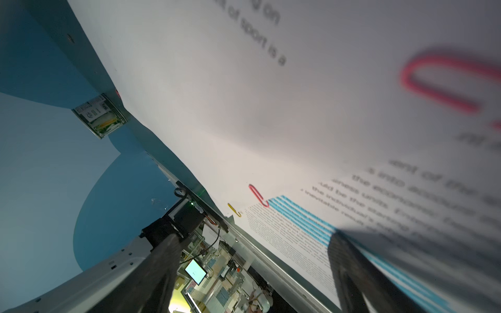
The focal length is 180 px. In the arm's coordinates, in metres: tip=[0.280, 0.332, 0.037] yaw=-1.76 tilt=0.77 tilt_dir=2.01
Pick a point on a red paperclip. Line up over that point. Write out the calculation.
Red paperclip: at (251, 187)
Going straight down, the gripper lands at: (283, 199)
Gap right in the picture: about -0.026 m
Gap up in the picture: about -0.016 m, ignoring height (the point only appears above the landing spot because of the viewpoint)
Picture right, in the arm's axes = (cos(yaw), sin(yaw)) = (cos(-1.76), sin(-1.76)) = (-0.188, -0.982)
Picture up, in the arm's axes = (-sin(yaw), cos(yaw)) = (0.982, -0.188)
Move = gap right * picture right + gap up * picture up = -0.026 * (-0.188, -0.982) + (-0.016) * (0.982, -0.188) = (-0.011, 0.029) m
New position = tip + move = (0.280, 0.332) + (-0.011, 0.029) = (0.269, 0.361) m
Distance to move = sqrt((-0.011)^2 + 0.029^2) = 0.031 m
Already lined up (within 0.02 m)? 0.031 >= 0.02, so no
